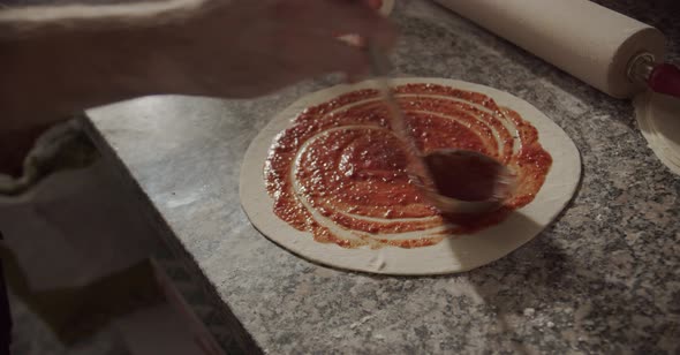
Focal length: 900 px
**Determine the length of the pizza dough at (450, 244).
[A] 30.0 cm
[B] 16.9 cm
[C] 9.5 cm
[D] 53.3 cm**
A

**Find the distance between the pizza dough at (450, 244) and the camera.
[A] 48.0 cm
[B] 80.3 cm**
B

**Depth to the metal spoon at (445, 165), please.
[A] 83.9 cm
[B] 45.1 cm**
A

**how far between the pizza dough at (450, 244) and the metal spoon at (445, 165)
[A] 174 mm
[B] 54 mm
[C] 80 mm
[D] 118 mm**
C

